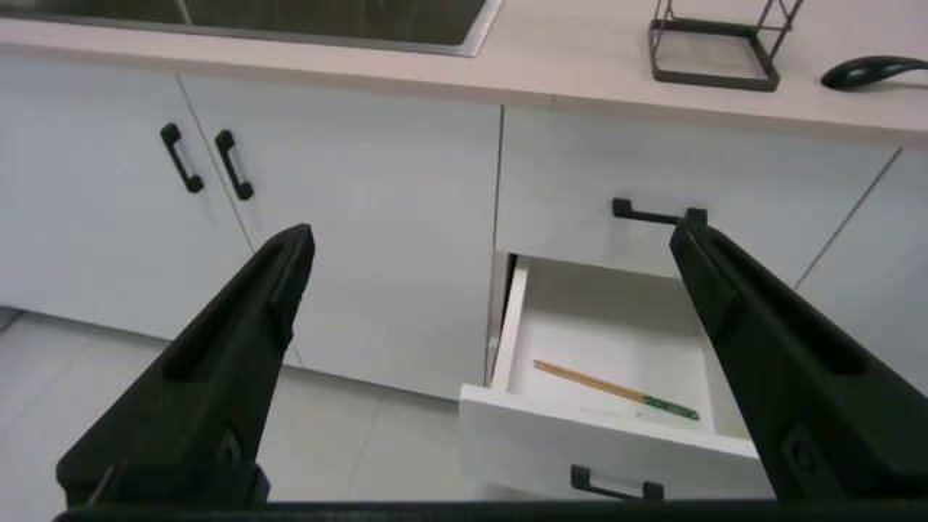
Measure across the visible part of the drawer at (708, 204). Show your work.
Real size ≈ 37.6 cm
Opposite edges: (501, 181), (842, 219)
Size in pixels = √((842 − 501)² + (219 − 181)²) = 343 px
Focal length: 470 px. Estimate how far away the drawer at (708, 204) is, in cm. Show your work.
Depth = focal length × real size ÷ size in pixels = 470 × 37.6 ÷ 343 = 51.5 cm
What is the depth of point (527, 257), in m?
0.69
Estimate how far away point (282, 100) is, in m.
0.55
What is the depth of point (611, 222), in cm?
57.8
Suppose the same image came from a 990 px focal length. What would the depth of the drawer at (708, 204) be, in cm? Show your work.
Depth = focal length × real size ÷ size in pixels = 990 × 37.6 ÷ 343 = 108.5 cm
